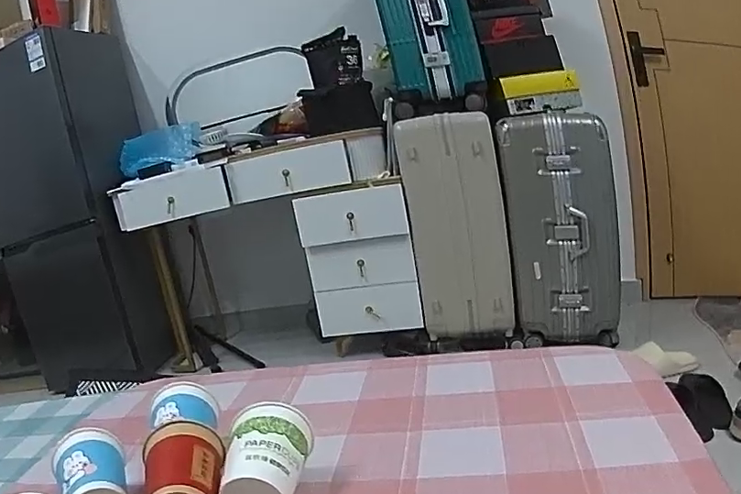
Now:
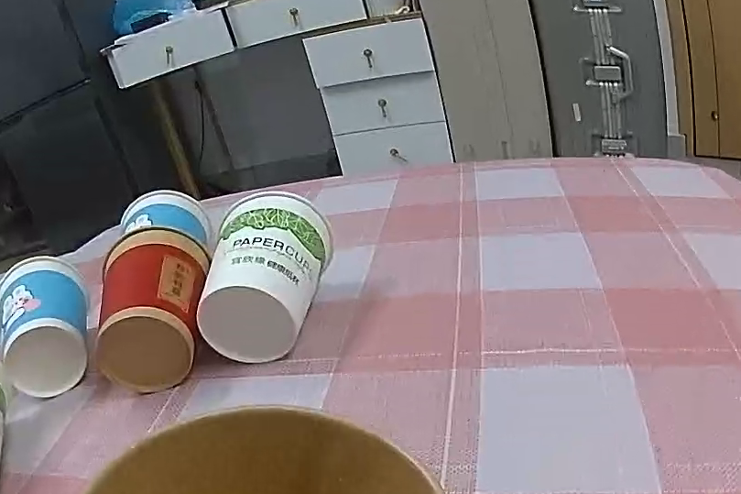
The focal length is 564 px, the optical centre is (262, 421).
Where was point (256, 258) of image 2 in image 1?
[261, 457]
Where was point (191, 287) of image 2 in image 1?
[213, 470]
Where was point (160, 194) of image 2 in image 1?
[181, 383]
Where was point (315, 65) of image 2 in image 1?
[302, 225]
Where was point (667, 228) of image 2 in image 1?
[569, 418]
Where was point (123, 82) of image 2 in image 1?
[125, 226]
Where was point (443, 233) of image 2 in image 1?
[396, 426]
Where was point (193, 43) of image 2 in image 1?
[193, 195]
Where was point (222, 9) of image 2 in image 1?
[221, 165]
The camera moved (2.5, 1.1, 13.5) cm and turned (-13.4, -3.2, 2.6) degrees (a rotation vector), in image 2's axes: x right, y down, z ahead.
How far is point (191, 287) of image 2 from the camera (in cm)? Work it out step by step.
Match in image 1: (213, 470)
Lens distortion: small
Without the rotation = (213, 470) rotated by (13.4, 3.2, -2.6) degrees = (244, 339)
Disparity in x = 244 - 191 = 53 px
Pixels from centre = 244 - 262 = -18 px
Depth = (focal length * move right - pixels from centre * move ahead) / disparity = (564 * 2.5 - (-18) * 13.5) / 53 = (1410 - (-243)) / 53 = 1653 / 53 = 31.2 cm
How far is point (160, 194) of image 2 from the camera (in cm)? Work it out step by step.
Match in image 1: (181, 383)
Lens distortion: too large to triangulate
Estimated depth: about 39.8 cm
